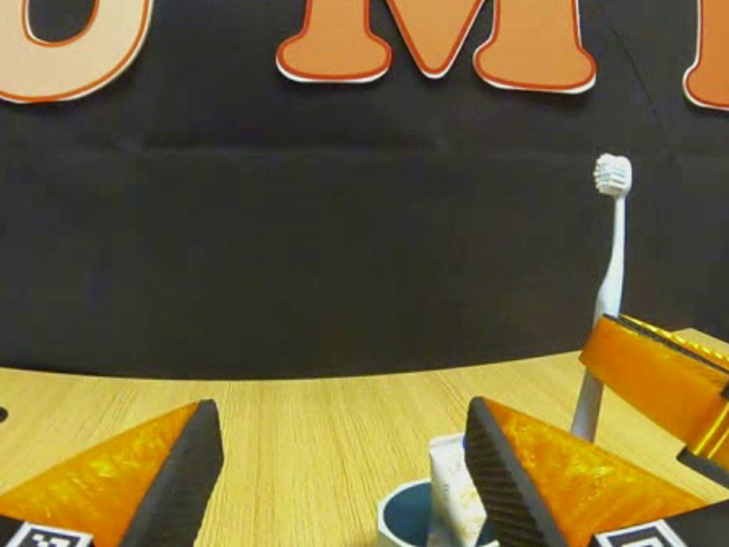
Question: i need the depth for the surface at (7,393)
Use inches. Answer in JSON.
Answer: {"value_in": 21.1}

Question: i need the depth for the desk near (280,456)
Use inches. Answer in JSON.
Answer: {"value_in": 19.0}

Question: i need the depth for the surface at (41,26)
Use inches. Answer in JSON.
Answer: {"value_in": 18.4}

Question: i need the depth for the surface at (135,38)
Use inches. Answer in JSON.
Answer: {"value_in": 19.3}

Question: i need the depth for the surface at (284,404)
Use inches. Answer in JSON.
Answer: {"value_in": 23.1}

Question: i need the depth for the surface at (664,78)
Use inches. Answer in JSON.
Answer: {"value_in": 22.5}

